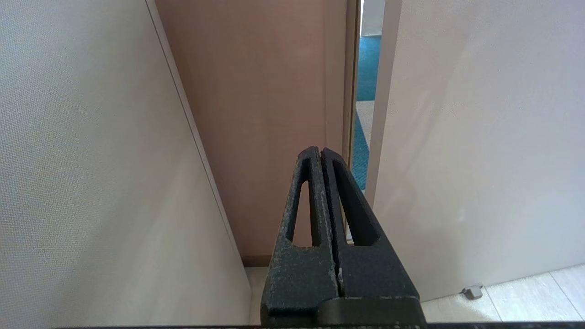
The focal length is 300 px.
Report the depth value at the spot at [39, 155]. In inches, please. 10.2
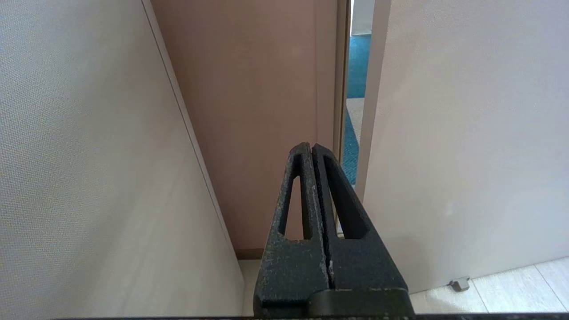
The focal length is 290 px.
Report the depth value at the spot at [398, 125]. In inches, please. 17.5
